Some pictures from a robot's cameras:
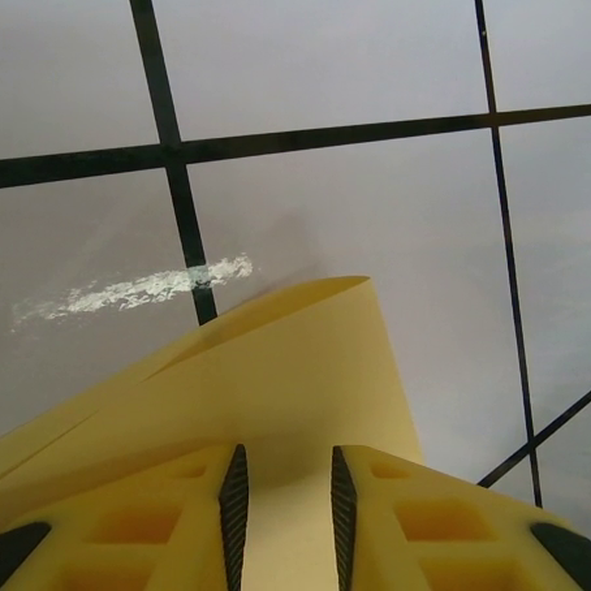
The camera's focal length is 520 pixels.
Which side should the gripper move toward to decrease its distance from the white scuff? left
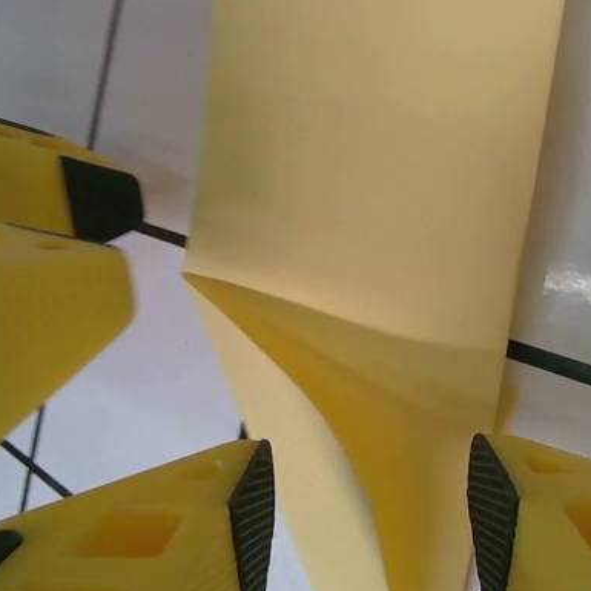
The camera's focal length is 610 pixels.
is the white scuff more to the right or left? right
